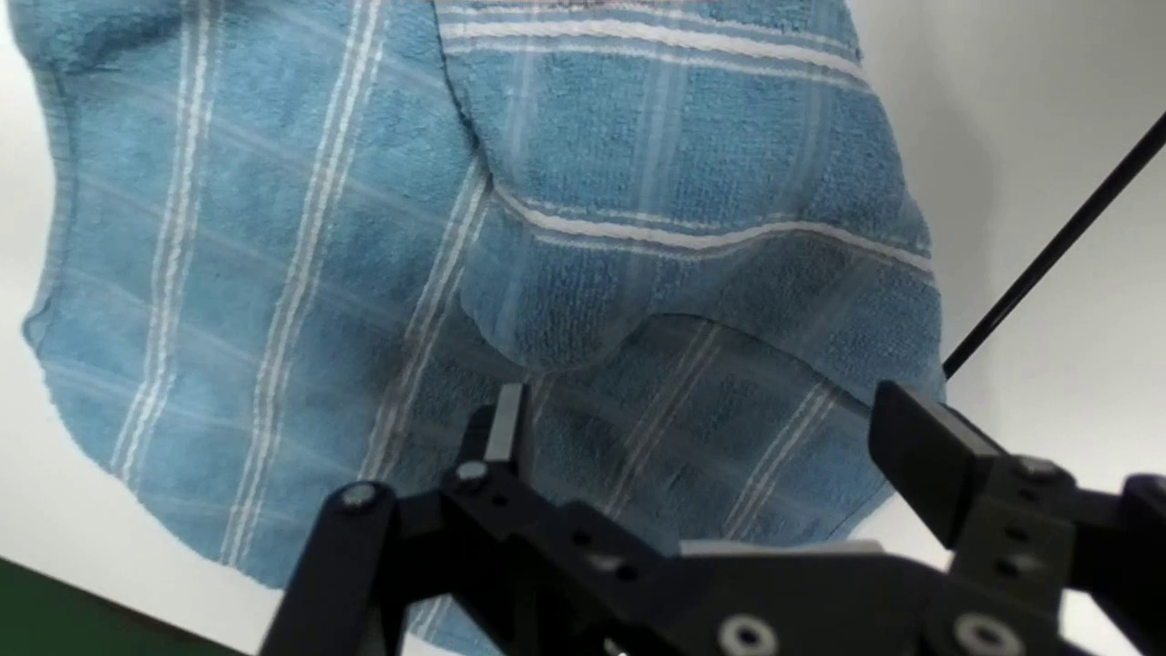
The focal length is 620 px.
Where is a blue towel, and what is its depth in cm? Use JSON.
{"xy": [365, 273], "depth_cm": 27.1}
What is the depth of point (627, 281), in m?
0.202
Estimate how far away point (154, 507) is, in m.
0.318
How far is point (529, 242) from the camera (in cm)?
21.0
